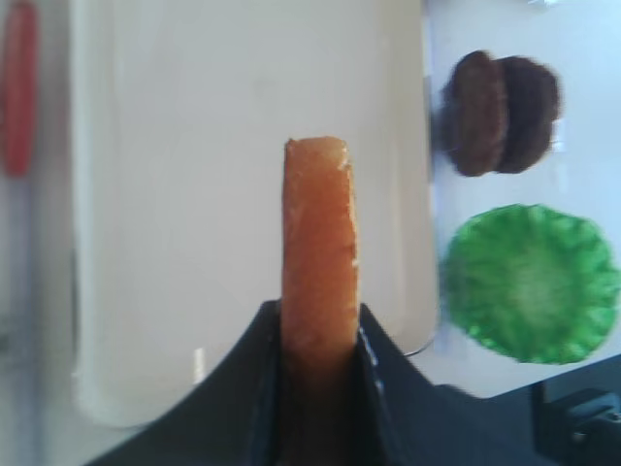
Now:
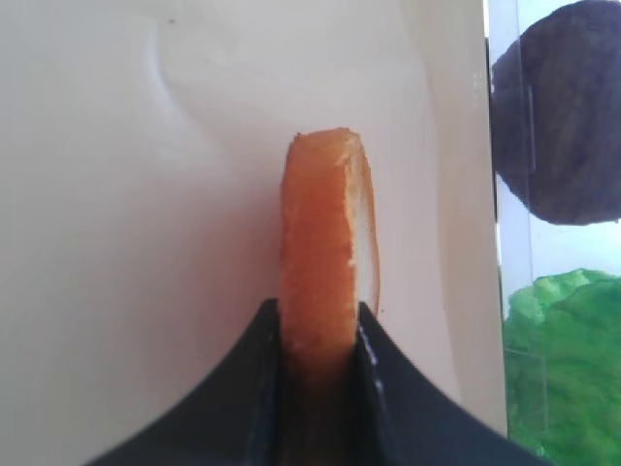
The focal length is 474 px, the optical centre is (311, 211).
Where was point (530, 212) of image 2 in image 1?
[455, 174]
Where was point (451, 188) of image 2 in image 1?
[402, 157]
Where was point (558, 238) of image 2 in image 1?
[484, 192]
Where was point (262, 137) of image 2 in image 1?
[294, 128]
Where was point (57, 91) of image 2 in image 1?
[212, 108]
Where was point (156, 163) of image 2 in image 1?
[248, 137]
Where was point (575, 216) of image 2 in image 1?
[468, 168]
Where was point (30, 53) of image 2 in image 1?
[203, 95]
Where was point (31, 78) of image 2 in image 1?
[203, 104]
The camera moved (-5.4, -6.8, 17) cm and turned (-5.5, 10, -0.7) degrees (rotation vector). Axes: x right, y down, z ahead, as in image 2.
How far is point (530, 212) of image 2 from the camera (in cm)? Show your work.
Same point in image 1: (455, 174)
Lens distortion: small
Corrected for the turn = (455, 174) rotated by (5.5, -10, 0.7) degrees = (370, 131)
Parallax in x = 370 - 530 = -160 px
Pixels from centre = 370 - 311 = 59 px
Depth = (focal length * move right - pixels from centre * move ahead) / parallax = (474 * (-5.4) - 59 * 17) / (-160) = (-2559.6 - 1003) / (-160) = -3562.6 / (-160) = 22.3 cm
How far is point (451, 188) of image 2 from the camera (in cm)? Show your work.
Same point in image 1: (402, 157)
Lens distortion: small
Corrected for the turn = (402, 157) rotated by (5.5, -10, 0.7) degrees = (320, 112)
Parallax in x = 320 - 451 = -131 px
Pixels from centre = 320 - 311 = 9 px
Depth = (focal length * move right - pixels from centre * move ahead) / parallax = (474 * (-5.4) - 9 * 17) / (-131) = (-2559.6 - 153) / (-131) = -2712.6 / (-131) = 20.7 cm
